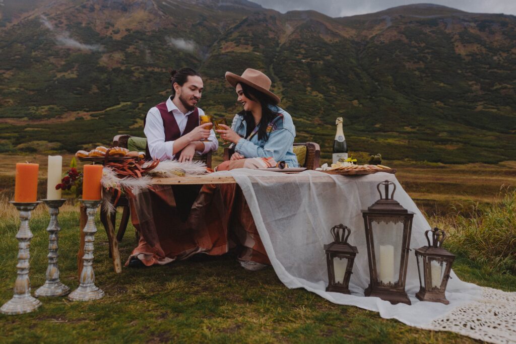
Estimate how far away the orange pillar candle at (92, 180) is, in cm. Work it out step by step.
Endpoints: (93, 164), (91, 200)
True span: about 21.9 cm
Span in the image = sqrt((93 - 91)^2 + (200 - 164)^2) = 36 px
Focal length: about 350 px
Depth = focal length * true span / span in the image = 350 * 21.9 / 36 = 212.9 cm
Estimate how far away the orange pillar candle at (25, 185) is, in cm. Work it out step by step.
Endpoints: (27, 162), (25, 202)
True span: about 22.5 cm
Span in the image = sqrt((27 - 25)^2 + (202 - 162)^2) = 40 px
Depth = focal length * true span / span in the image = 350 * 22.5 / 40 = 196.9 cm
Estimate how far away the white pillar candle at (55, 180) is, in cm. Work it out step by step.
Endpoints: (55, 155), (54, 200)
True span: about 28.1 cm
Span in the image = sqrt((55 - 54)^2 + (200 - 155)^2) = 45 px
Depth = focal length * true span / span in the image = 350 * 28.1 / 45 = 218.6 cm
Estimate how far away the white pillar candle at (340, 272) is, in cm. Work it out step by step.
Endpoints: (340, 258), (337, 283)
True span: about 17.2 cm
Span in the image = sqrt((340 - 337)^2 + (283 - 258)^2) = 25 px
Depth = focal length * true span / span in the image = 350 * 17.2 / 25 = 240.8 cm
